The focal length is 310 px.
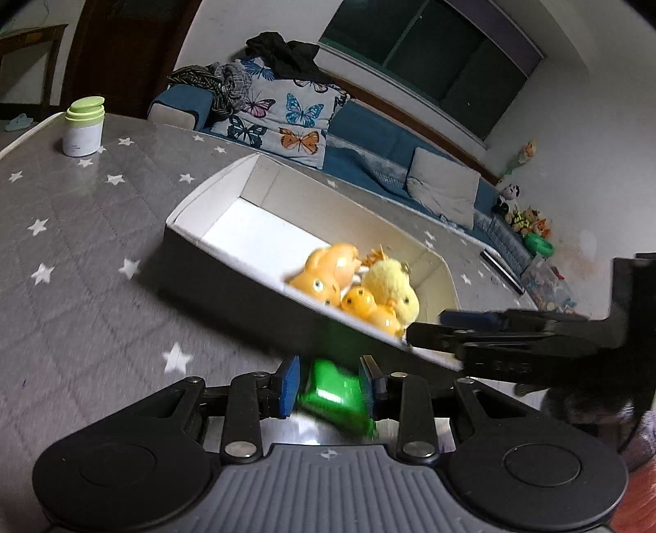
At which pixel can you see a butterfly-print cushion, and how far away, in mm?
(283, 119), 1360 mm

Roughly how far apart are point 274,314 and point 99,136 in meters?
0.375

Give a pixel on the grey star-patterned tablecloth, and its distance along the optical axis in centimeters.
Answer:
(82, 246), 21.2 centimeters

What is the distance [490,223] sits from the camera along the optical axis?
2.258 m

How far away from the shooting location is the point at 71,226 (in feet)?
0.710

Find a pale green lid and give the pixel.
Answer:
(86, 106)

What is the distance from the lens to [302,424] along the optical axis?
0.215 metres

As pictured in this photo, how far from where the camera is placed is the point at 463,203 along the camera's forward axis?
202.0cm

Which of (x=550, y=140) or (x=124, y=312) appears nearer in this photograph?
(x=124, y=312)

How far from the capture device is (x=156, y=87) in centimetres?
139.7

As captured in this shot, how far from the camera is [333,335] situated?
22.4 cm

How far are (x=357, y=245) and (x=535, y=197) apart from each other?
8.277ft

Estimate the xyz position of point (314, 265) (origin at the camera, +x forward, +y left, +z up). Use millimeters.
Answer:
(279, 15, 21)

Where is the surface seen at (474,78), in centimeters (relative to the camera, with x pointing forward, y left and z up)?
(216.6, -138.4, 202.1)

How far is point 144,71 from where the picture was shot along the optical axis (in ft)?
4.411

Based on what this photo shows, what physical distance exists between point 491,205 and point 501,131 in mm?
970

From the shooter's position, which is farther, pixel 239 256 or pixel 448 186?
pixel 448 186

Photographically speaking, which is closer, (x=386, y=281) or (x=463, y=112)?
(x=386, y=281)

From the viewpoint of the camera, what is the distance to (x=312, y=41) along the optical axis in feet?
4.564

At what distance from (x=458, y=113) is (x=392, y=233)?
2.883 m
